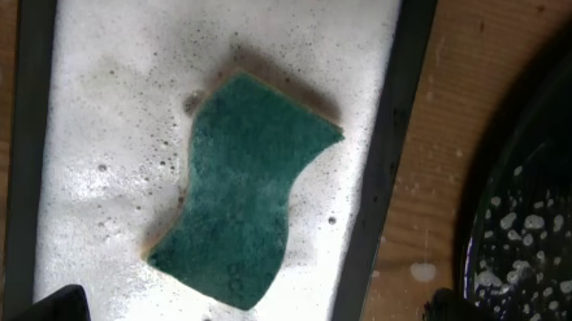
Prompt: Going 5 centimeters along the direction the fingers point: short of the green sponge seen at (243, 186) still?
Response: Yes

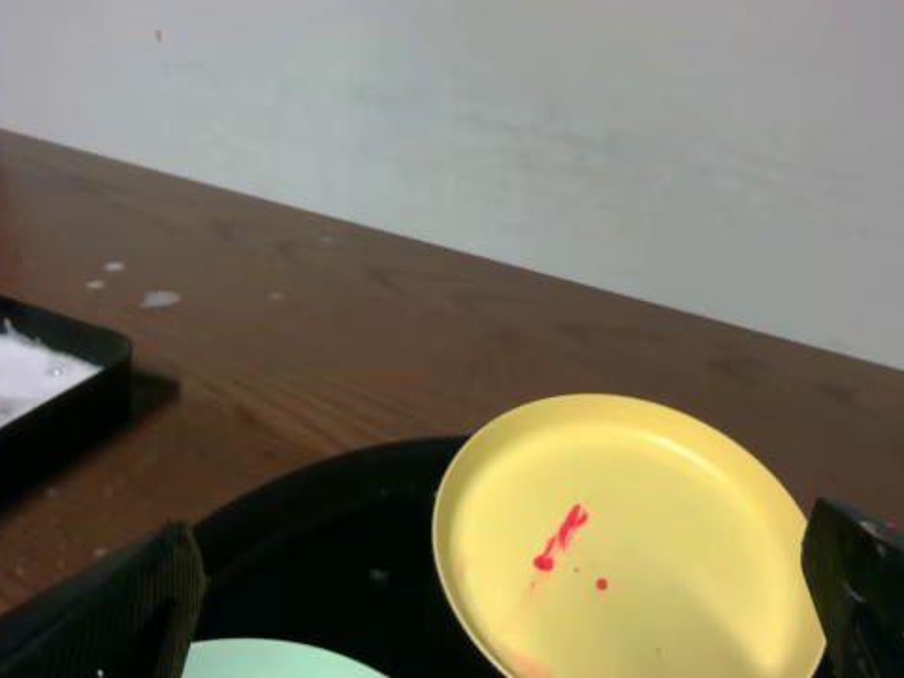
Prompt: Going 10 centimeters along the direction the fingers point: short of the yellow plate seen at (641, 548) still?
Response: Yes

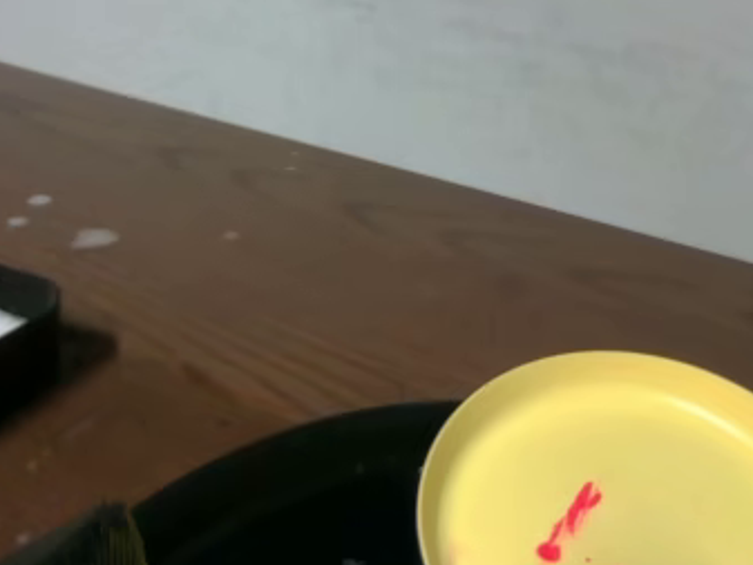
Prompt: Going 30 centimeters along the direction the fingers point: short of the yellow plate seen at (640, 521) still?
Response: No

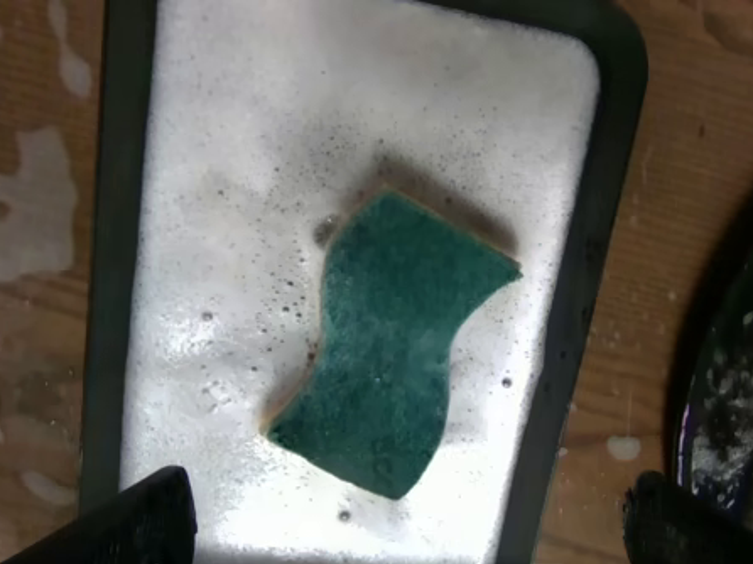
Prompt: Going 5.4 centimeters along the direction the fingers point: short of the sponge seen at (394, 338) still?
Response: Yes

